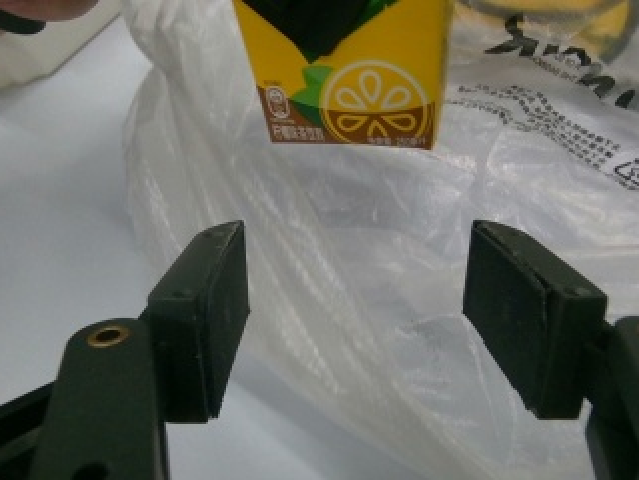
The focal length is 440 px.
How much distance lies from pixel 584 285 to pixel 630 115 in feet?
0.534

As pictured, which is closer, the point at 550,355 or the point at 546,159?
the point at 550,355

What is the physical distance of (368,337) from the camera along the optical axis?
171 millimetres

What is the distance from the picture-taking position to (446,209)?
0.621 ft

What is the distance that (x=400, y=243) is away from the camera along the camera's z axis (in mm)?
187

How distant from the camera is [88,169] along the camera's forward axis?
272 millimetres

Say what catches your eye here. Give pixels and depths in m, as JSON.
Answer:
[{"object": "carton", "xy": [350, 71], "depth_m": 0.135}]

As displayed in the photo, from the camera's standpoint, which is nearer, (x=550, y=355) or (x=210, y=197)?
(x=550, y=355)

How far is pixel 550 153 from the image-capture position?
189mm

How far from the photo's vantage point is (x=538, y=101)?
205mm

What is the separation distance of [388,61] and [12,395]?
0.696 feet

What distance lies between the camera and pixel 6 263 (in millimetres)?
245

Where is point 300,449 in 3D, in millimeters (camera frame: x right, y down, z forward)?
(-7, 75, 156)

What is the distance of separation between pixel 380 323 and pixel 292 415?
0.158ft

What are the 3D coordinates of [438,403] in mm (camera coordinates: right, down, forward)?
(42, 57, 151)

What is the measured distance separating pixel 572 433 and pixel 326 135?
127 mm

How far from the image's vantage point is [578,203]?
17.4 centimetres

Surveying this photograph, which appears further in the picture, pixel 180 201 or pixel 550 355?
pixel 180 201
